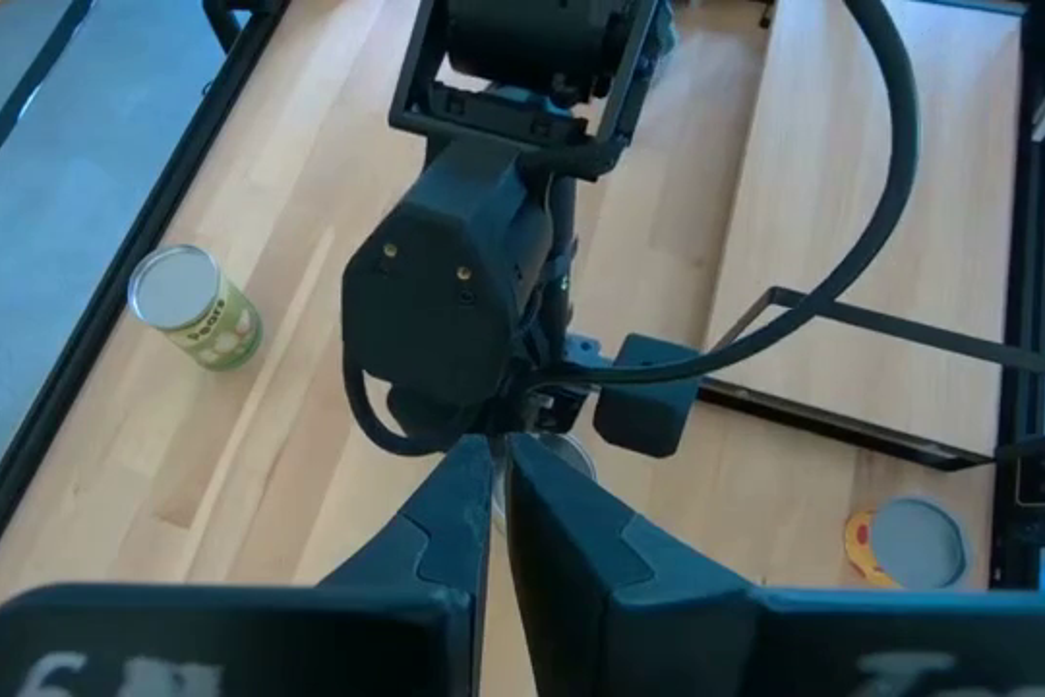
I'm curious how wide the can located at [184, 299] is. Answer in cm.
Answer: I'd say 5.8 centimetres.
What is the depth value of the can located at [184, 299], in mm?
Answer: It's roughly 453 millimetres from the lens.
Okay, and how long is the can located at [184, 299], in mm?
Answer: It's about 112 millimetres long.
